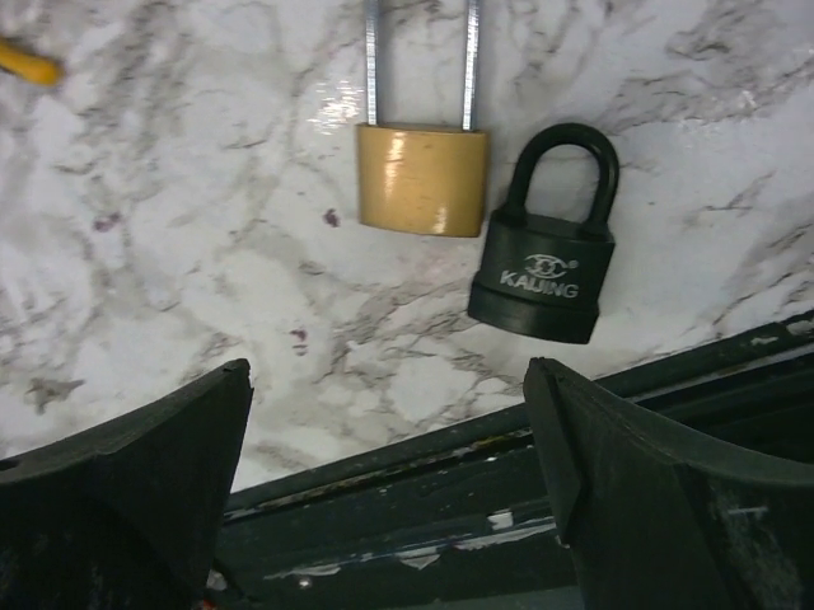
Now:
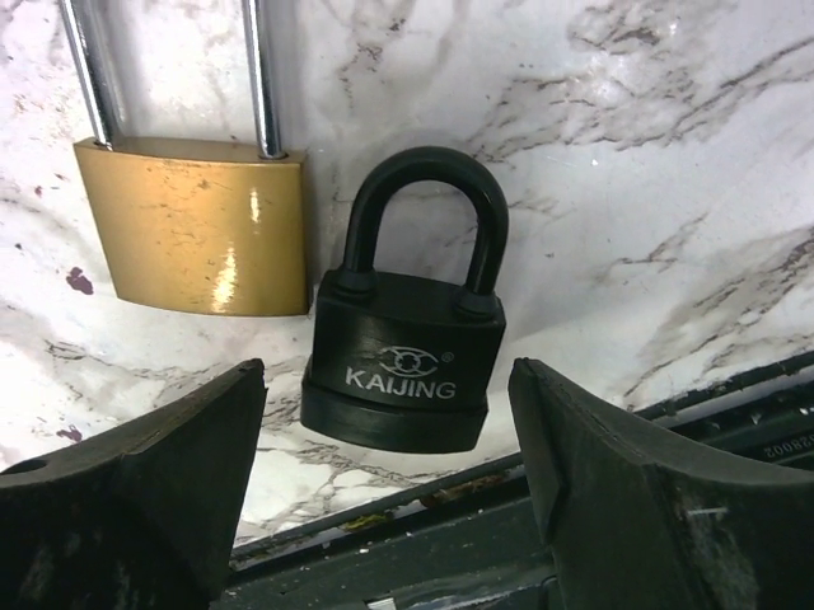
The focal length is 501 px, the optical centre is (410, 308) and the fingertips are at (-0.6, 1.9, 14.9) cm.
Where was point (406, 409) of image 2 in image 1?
[541, 304]
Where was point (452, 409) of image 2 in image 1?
[574, 307]
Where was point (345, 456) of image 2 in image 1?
[487, 365]
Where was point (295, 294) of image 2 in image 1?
[472, 223]
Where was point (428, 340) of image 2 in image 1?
[560, 250]
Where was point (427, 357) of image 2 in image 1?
[559, 263]
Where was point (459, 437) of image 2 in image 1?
[578, 330]
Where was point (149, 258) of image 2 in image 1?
[386, 195]
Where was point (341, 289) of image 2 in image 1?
[504, 216]
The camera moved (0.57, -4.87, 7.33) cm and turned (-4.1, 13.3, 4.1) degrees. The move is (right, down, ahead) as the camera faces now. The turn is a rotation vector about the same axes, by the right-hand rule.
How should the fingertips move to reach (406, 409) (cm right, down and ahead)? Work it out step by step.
Match in image 1: (541, 304)
Lens distortion: small
With the camera's turn undone = (541, 304) rotated by (4.1, -13.3, -4.1) degrees = (420, 264)
Parallax in y = 264 - 409 = -145 px
Pixels from centre = 264 - 308 = -44 px
Depth = (focal length × move down - pixels from centre × move ahead) / parallax = (501 × (-4.87) - (-44) × 7.33) / (-145) = (-2439.87 - (-322.52)) / (-145) = -2117.35 / (-145) = 14.6 cm
Right of the camera = (x - centre x) × depth / focal length = (406 - 410) × 14.6 / 501 = -0.1 cm
Down from the camera = (y - centre y) × depth / focal length = (409 - 308) × 14.6 / 501 = 2.9 cm
Offset = (right, down, depth) - fingertips = (-0.1, 2.9, 14.6) - (-0.6, 1.9, 14.9) = (0.5, 1.0, -0.3) cm
Would the fingertips close on that exact spot? yes
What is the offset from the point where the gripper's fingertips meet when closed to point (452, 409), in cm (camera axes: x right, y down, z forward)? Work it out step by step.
Match in image 1: (574, 307)
Lens distortion: small
With the camera's turn undone = (574, 307) rotated by (4.1, -13.3, -4.1) degrees = (451, 265)
Parallax in y = 265 - 409 = -144 px
Pixels from centre = 265 - 308 = -43 px
Depth = (focal length × move down - pixels from centre × move ahead) / parallax = (501 × (-4.87) - (-43) × 7.33) / (-144) = (-2439.87 - (-315.19)) / (-144) = -2124.68 / (-144) = 14.8 cm
Right of the camera = (x - centre x) × depth / focal length = (452 - 410) × 14.8 / 501 = 1.2 cm
Down from the camera = (y - centre y) × depth / focal length = (409 - 308) × 14.8 / 501 = 3.0 cm
Offset = (right, down, depth) - fingertips = (1.2, 3.0, 14.8) - (-0.6, 1.9, 14.9) = (1.8, 1.1, -0.1) cm
Would the fingertips close on that exact spot? yes
